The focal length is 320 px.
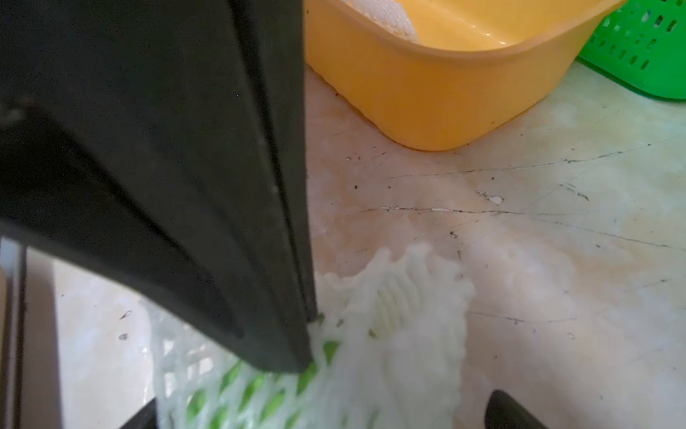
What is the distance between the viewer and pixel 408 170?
0.653ft

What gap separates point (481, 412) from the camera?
4.95 inches

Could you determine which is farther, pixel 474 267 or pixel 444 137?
pixel 444 137

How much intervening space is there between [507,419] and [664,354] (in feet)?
0.337

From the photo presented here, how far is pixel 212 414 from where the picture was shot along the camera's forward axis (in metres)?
0.072

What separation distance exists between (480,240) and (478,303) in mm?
34

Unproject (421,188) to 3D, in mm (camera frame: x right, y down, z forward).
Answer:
(45, -13, 191)

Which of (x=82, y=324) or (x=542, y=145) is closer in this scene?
(x=82, y=324)

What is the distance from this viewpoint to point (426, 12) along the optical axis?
0.996 feet

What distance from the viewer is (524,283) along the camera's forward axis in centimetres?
15.8

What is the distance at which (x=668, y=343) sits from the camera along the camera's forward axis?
14.3cm

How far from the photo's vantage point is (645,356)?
0.140 meters

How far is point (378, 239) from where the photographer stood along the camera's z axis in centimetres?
17.0

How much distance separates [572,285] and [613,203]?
0.200 ft

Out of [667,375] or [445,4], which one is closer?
[667,375]

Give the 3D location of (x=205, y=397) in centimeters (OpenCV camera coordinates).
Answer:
(-3.3, 4.1, 7.3)

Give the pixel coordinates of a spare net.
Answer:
(370, 5)

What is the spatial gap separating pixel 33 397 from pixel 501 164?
25.9cm
